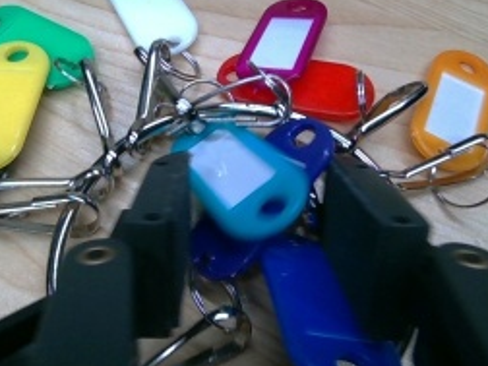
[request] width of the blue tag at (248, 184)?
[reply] 20 mm
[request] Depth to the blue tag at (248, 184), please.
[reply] 93 mm
